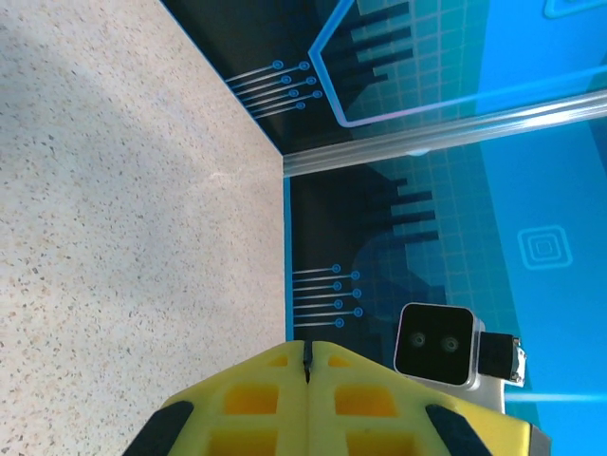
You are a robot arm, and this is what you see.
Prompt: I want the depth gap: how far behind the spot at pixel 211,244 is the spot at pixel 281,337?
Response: I'd say 0.179 metres.

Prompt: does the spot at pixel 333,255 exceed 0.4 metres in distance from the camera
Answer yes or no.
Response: Yes.

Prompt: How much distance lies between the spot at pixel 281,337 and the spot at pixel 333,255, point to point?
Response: Best guess: 0.208 metres.

